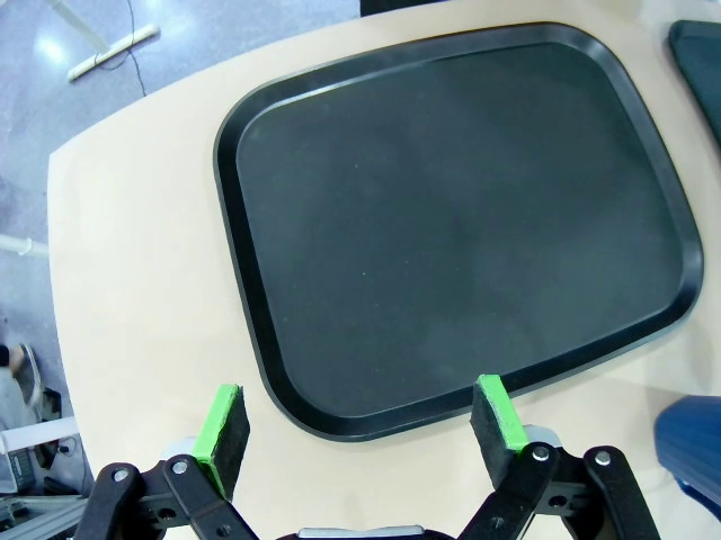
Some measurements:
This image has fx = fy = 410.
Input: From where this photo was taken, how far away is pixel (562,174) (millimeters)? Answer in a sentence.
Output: From the lens, pixel (562,174) is about 268 mm away.
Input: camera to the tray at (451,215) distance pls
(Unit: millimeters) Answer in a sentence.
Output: The depth of the tray at (451,215) is 272 mm.
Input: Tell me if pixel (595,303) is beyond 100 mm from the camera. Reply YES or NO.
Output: YES
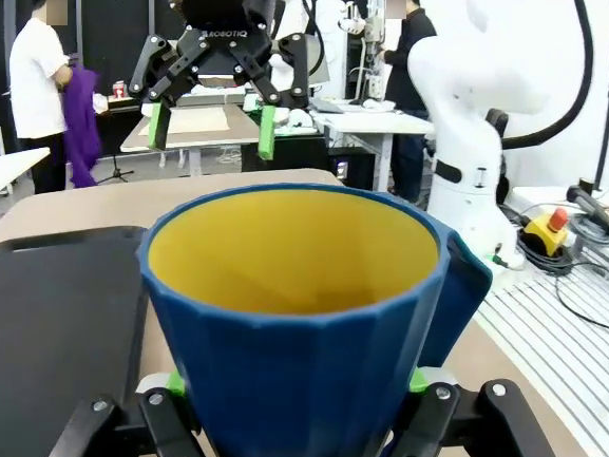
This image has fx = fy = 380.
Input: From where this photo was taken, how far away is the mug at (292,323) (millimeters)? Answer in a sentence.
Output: From the lens, the mug at (292,323) is about 62 mm away.
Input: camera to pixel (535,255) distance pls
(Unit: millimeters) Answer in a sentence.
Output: The depth of pixel (535,255) is 673 mm.
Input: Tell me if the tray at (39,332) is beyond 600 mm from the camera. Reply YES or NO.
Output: NO
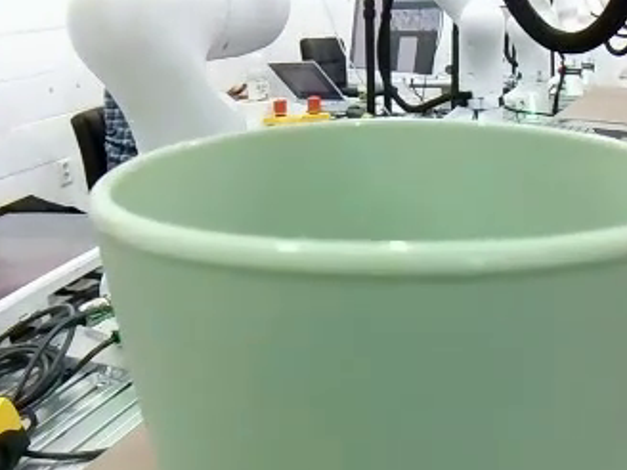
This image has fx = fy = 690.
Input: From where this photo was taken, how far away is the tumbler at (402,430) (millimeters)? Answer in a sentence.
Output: From the lens, the tumbler at (402,430) is about 60 mm away.
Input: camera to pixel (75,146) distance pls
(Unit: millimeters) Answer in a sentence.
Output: The depth of pixel (75,146) is 3036 mm.
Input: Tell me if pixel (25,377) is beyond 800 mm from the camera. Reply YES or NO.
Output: NO
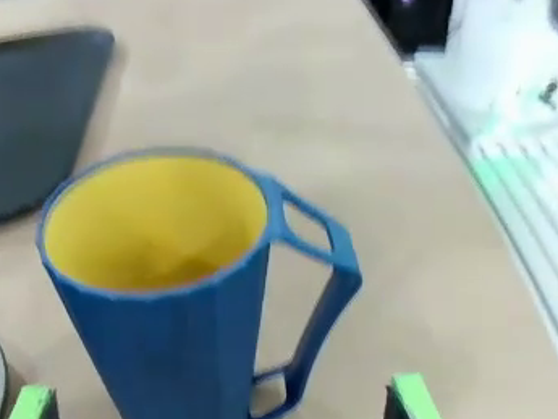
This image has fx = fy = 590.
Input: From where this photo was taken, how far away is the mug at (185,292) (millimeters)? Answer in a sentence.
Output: From the lens, the mug at (185,292) is about 161 mm away.
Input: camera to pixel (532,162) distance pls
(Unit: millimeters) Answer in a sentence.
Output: The depth of pixel (532,162) is 675 mm.
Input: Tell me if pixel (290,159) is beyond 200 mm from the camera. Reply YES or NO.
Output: YES
